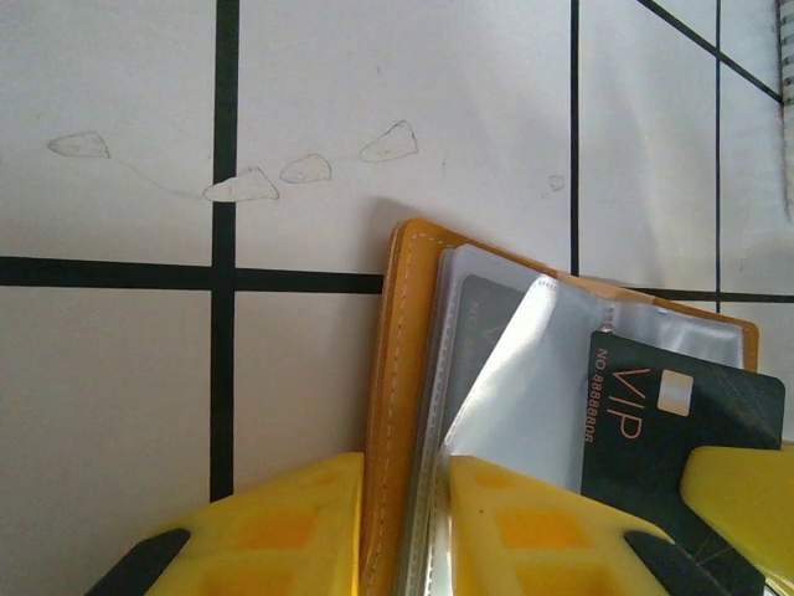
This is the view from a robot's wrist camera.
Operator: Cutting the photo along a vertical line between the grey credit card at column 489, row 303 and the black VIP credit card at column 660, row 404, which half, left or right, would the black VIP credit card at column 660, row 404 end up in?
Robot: right
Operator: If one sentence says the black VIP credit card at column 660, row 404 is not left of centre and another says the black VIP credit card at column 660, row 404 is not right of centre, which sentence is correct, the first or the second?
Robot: the first
